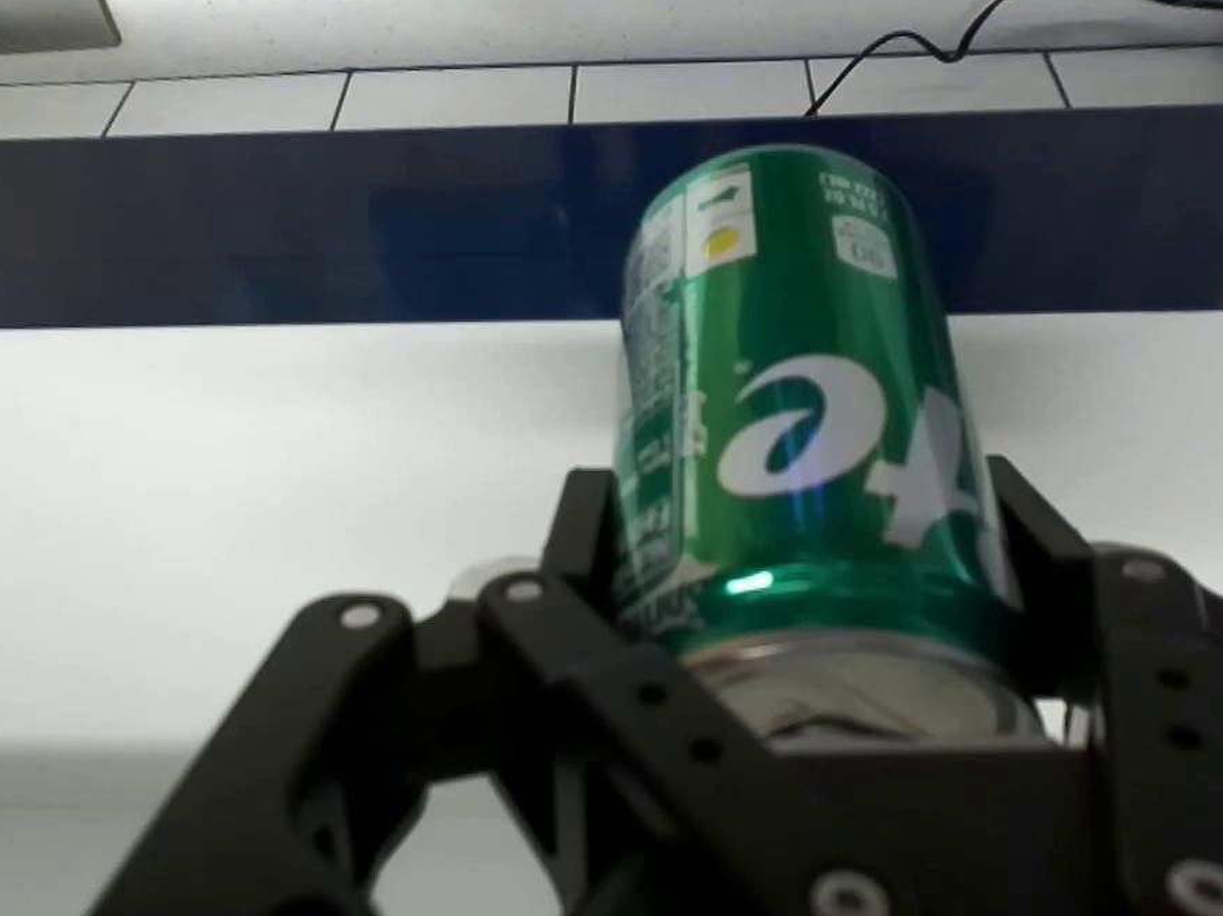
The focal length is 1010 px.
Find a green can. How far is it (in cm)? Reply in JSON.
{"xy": [813, 565], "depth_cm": 12.3}
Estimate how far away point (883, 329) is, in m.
0.150
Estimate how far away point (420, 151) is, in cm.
26.3
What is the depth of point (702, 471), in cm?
13.8
